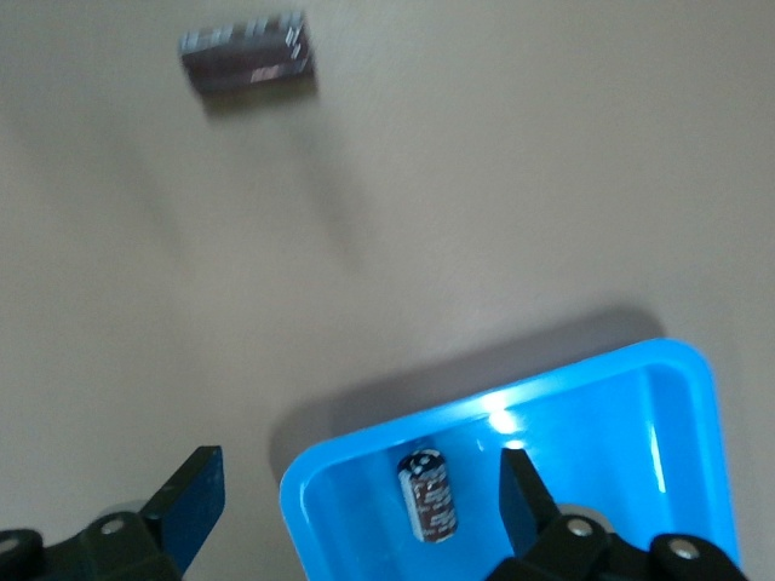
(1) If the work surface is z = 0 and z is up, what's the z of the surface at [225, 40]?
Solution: 2.7 centimetres.
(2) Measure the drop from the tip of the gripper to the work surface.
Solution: 12.4 centimetres.
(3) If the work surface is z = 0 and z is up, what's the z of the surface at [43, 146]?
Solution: 0.0 centimetres.
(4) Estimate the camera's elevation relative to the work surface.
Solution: 27.4 centimetres.
